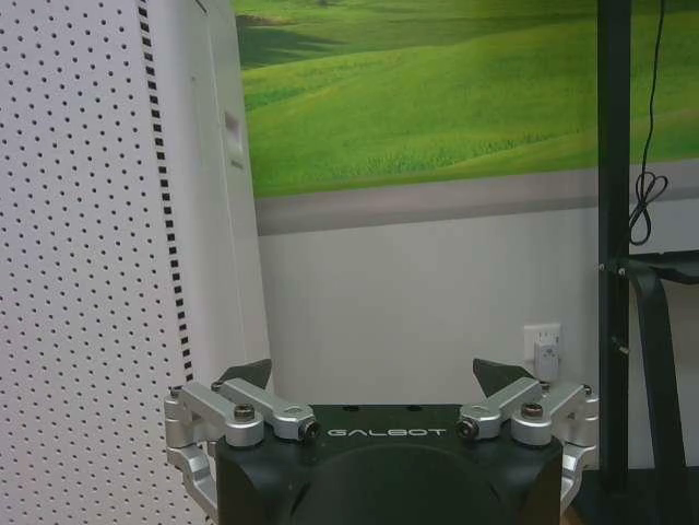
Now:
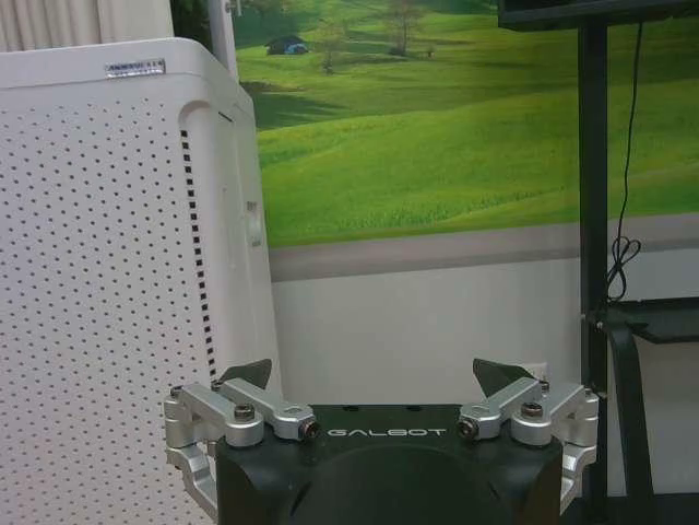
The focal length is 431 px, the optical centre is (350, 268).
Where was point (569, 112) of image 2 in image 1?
[585, 45]
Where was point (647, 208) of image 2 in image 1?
[670, 151]
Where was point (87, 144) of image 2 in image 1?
[21, 3]
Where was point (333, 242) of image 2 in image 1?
[327, 191]
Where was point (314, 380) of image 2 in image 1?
[306, 344]
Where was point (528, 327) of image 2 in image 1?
[540, 284]
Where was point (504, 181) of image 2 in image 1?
[513, 122]
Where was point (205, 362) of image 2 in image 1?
[167, 273]
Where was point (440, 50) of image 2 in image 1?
out of view
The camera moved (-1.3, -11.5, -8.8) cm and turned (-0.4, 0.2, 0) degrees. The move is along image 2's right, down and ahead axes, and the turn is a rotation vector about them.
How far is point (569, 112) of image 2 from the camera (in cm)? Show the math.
Match in image 1: (585, 45)
Lens distortion: small
Without the rotation = (585, 45) rotated by (0.4, -0.2, 0) degrees = (584, 42)
Shift in y = 42 - 112 = -70 px
Pixels from centre = 42 - 268 = -226 px
Depth = (focal length * move down - pixels from centre * move ahead) / shift = (431 * (-11.5) - (-226) * (-8.8)) / (-70) = (-4956.5 - 1988.8) / (-70) = -6945.3 / (-70) = 99.2 cm
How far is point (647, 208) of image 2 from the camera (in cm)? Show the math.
Match in image 1: (670, 151)
Lens distortion: small
Without the rotation = (670, 151) rotated by (0.4, -0.2, 0) degrees = (668, 148)
Shift in y = 148 - 208 = -60 px
Pixels from centre = 148 - 268 = -120 px
Depth = (focal length * move down - pixels from centre * move ahead) / shift = (431 * (-11.5) - (-120) * (-8.8)) / (-60) = (-4956.5 - 1056) / (-60) = -6012.5 / (-60) = 100.2 cm
